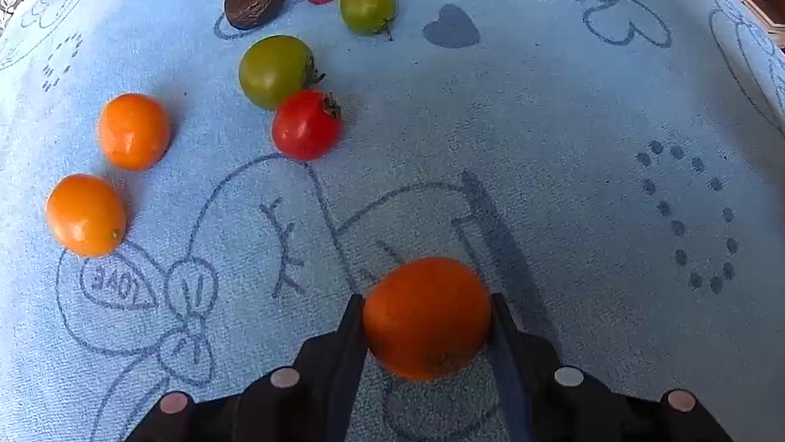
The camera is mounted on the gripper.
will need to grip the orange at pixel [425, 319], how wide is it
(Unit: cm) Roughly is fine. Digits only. 4
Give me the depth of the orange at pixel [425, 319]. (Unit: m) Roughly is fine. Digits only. 0.10
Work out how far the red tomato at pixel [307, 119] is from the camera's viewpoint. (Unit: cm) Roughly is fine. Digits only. 14
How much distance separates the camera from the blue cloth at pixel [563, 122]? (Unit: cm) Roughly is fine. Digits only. 17
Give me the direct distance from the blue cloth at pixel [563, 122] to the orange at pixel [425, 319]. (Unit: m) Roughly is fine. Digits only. 0.12
